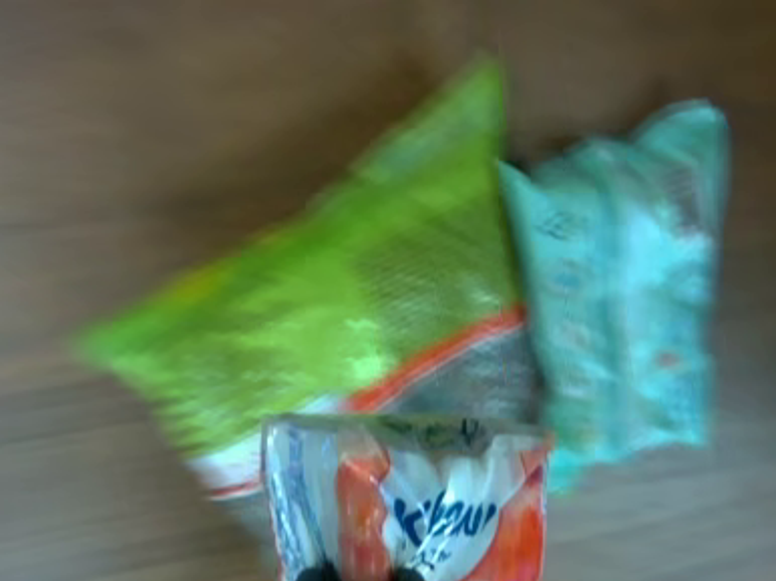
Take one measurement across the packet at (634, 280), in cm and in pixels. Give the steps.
Real size ≈ 11.8 cm
Edges: (612, 138), (661, 444)
Apparent size = √((661 − 612)² + (444 − 138)²) = 310 px
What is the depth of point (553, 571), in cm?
30.3
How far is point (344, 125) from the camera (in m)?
0.212
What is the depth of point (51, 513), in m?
0.238
